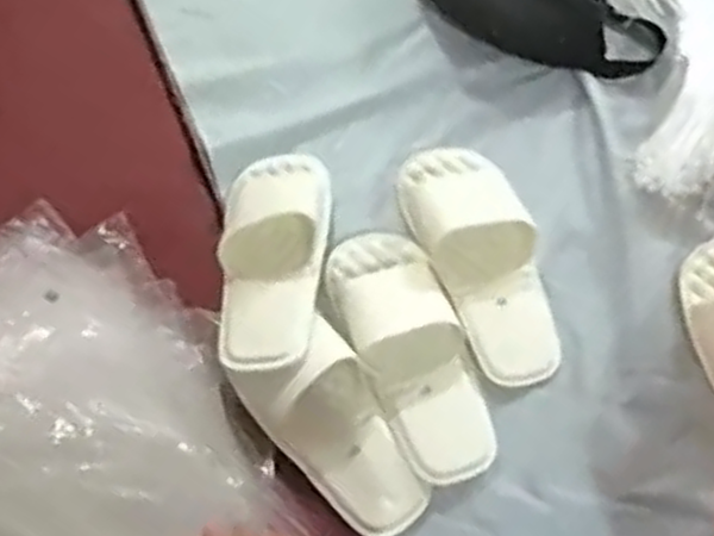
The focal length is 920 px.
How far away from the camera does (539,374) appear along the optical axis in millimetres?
785

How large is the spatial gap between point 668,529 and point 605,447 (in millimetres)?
80

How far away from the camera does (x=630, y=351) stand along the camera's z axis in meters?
0.787

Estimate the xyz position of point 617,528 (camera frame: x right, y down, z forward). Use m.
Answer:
(0.210, 0.210, 0.736)

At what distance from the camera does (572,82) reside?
0.894 metres

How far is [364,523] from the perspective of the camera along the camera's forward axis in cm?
73.7

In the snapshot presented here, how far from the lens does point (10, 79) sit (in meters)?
0.886

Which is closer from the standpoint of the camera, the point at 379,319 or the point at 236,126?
the point at 379,319

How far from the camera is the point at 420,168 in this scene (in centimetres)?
84.3

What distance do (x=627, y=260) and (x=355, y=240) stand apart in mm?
241

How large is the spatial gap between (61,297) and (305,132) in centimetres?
29.4

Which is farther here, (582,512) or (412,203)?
(412,203)

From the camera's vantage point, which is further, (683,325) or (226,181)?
(226,181)

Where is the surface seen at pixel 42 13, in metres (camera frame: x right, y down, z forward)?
(-0.311, -0.251, 0.926)

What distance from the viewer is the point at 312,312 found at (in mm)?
769

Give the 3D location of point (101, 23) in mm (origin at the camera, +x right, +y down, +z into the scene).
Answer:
(-251, -240, 921)

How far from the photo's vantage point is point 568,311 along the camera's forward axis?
803 mm

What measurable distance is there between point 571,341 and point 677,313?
3.70 inches

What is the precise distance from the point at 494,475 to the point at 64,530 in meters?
0.341

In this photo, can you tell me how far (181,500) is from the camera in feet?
2.292

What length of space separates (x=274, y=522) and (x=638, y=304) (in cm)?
36.2
